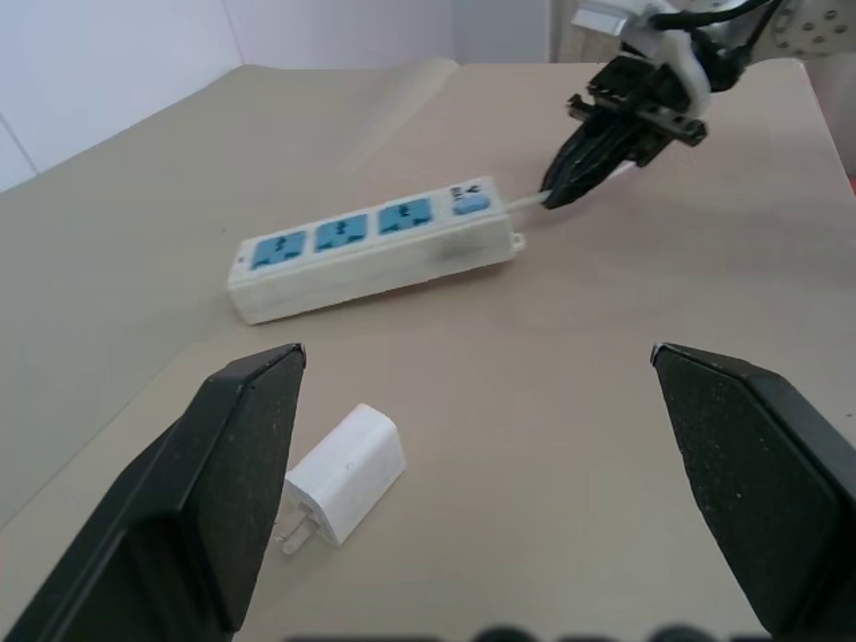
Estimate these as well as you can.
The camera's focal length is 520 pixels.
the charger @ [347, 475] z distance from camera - 8.1 in
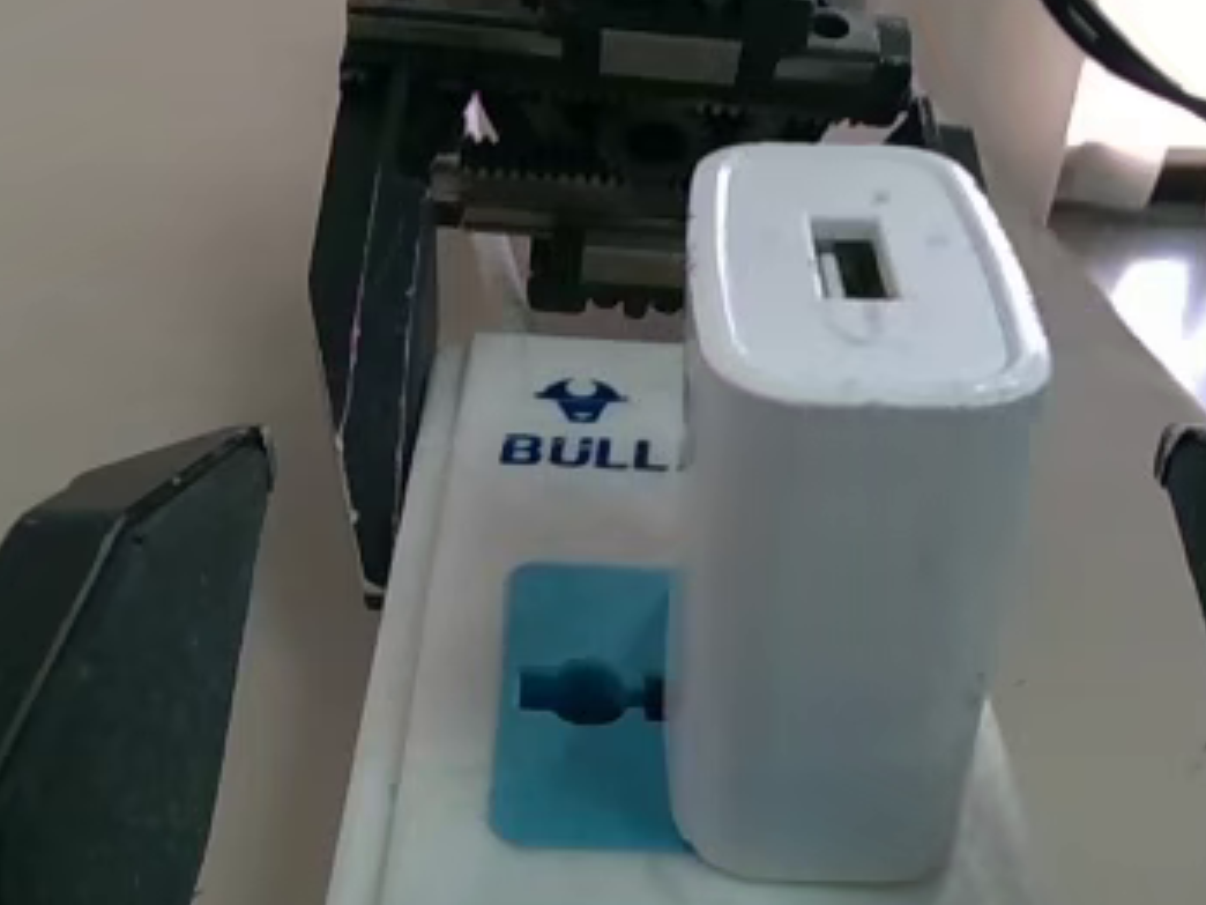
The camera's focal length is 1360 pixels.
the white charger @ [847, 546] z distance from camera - 3.7 in
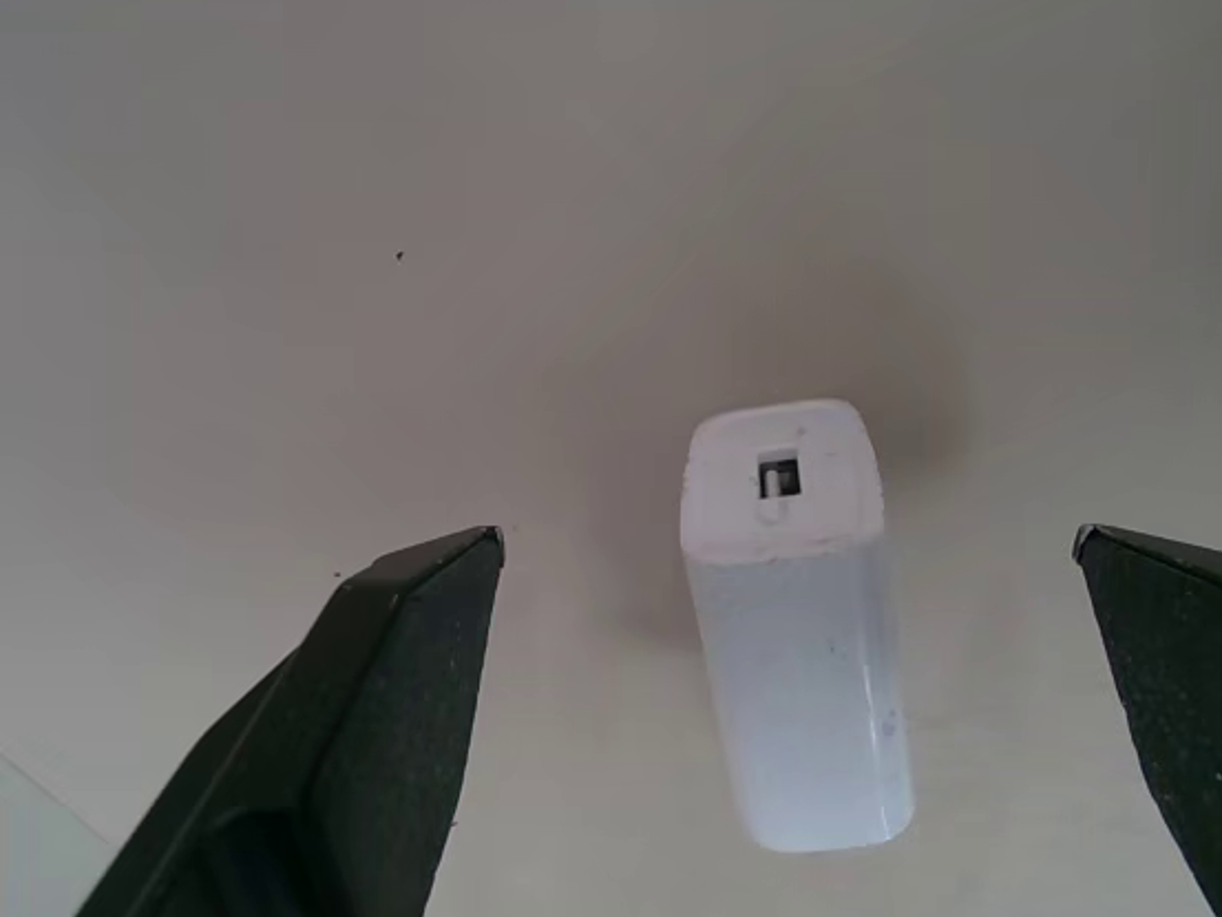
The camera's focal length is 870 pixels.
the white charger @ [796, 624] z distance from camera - 3.6 in
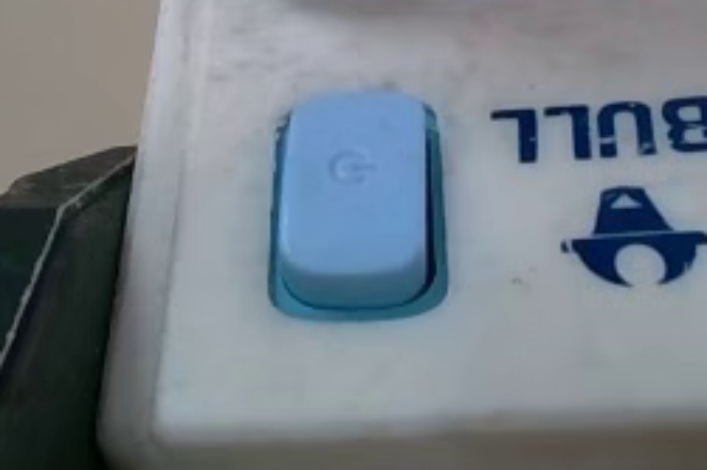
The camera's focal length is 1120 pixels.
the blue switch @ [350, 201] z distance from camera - 3.1 in
